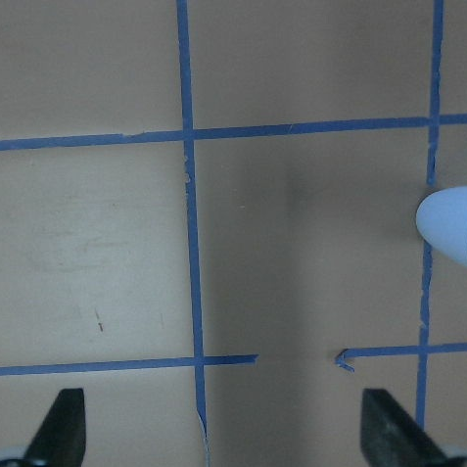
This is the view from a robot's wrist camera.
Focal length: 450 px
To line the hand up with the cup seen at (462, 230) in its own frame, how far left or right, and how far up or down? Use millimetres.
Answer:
207 mm right and 39 mm up
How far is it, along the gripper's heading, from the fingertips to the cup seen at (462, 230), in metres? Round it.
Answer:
0.21 m
